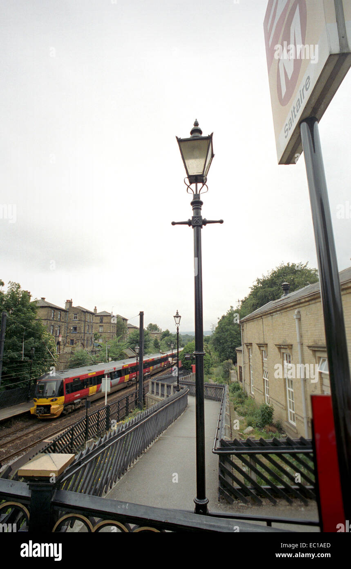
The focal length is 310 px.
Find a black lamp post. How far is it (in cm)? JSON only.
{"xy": [197, 174], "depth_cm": 345.7}
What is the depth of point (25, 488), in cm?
292.0
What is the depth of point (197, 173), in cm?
344.8
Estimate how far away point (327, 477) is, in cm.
172.3
